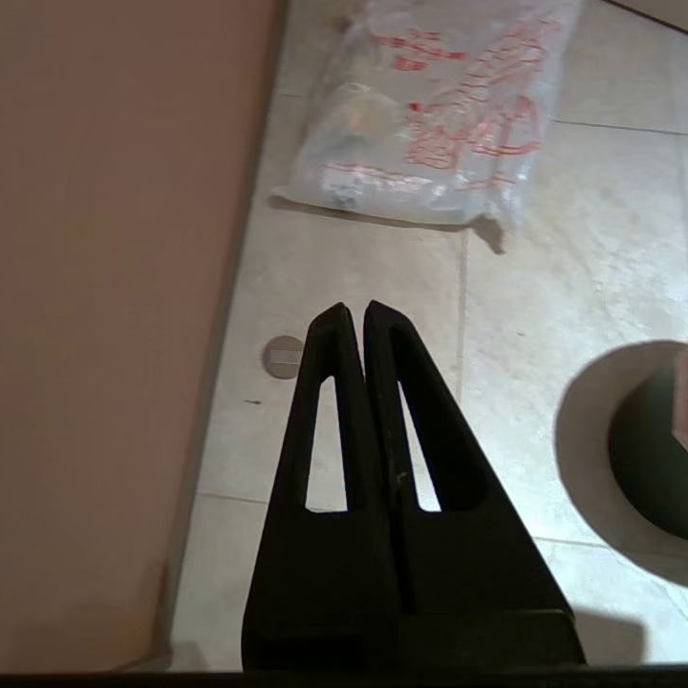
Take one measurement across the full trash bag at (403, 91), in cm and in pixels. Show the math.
True size ~ 32.3 cm
Endpoints: (323, 70), (544, 130)
Apparent size = sqrt((544 - 323)**2 + (130 - 70)**2) = 229 px
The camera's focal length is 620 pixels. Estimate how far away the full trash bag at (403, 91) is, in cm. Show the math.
Depth = focal length * true size / apparent size = 620 * 32.3 / 229 = 87.4 cm
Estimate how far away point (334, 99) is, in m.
0.847
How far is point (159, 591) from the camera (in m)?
0.656
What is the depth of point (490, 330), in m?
0.792
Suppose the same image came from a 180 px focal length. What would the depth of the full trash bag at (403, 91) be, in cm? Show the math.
Depth = focal length * true size / apparent size = 180 * 32.3 / 229 = 25.4 cm
